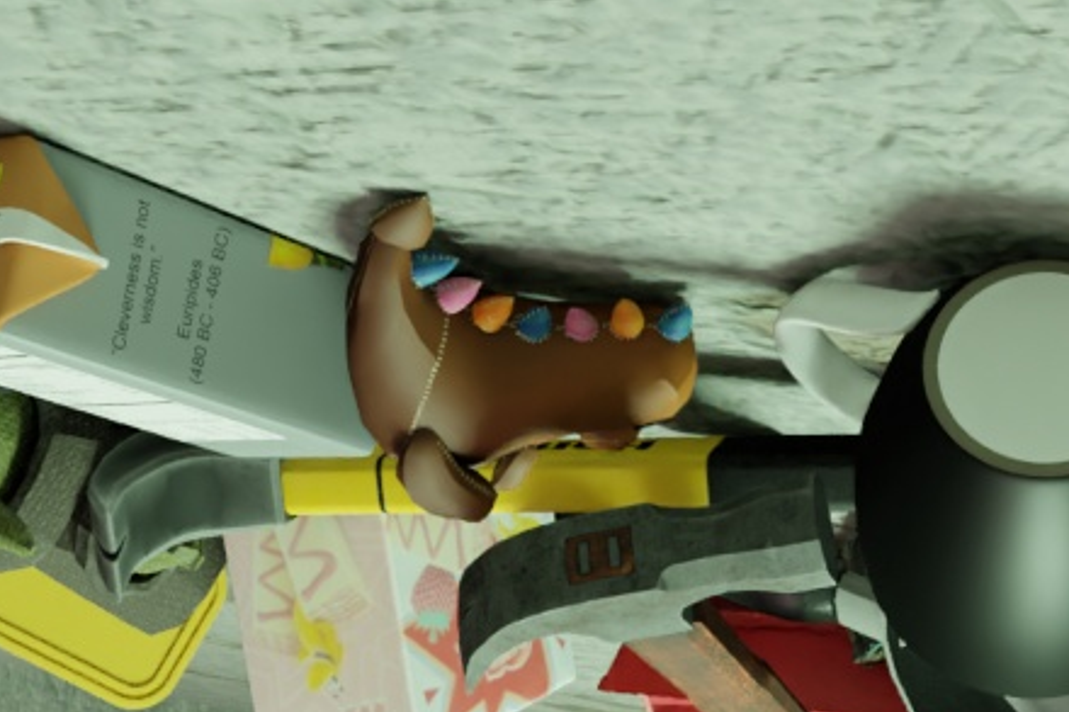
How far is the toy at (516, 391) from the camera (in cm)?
56.6
